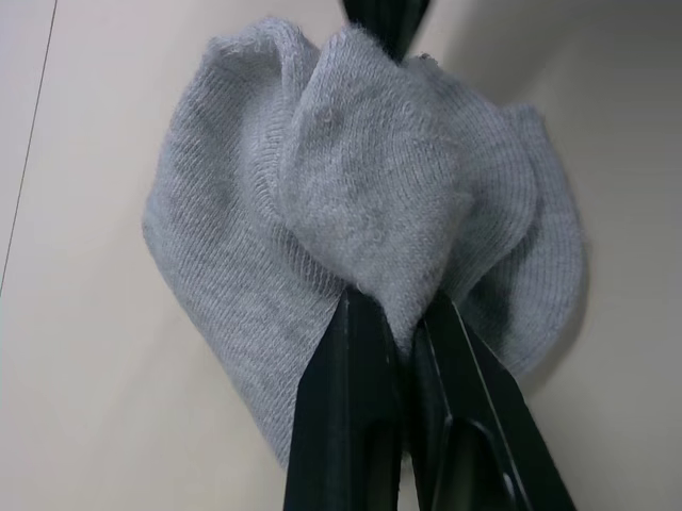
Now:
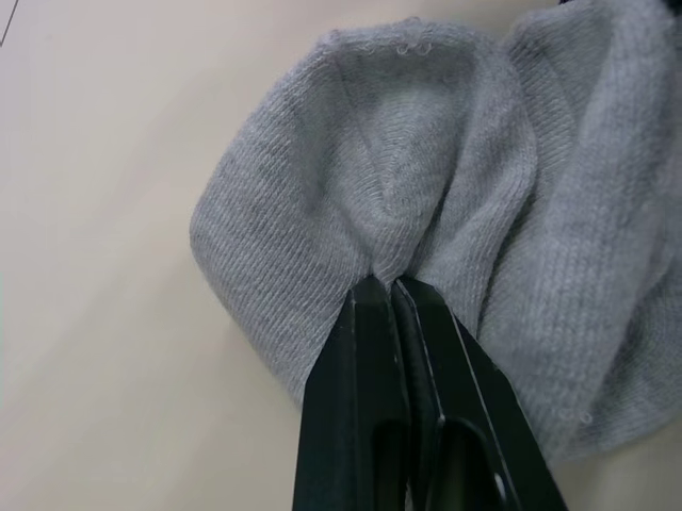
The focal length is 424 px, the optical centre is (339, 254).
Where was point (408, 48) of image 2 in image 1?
moved
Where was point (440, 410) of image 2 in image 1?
on the gripper
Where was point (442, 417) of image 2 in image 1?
on the gripper
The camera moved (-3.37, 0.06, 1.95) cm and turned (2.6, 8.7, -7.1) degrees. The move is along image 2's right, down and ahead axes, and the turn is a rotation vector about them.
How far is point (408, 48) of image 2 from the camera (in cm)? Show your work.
In image 1: it moved, so can't triangulate
Depth by eye ≈ 9.0 cm
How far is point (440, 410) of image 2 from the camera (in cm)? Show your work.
In image 1: it moves with the camera, so can't triangulate
Depth by eye ≈ 5.9 cm
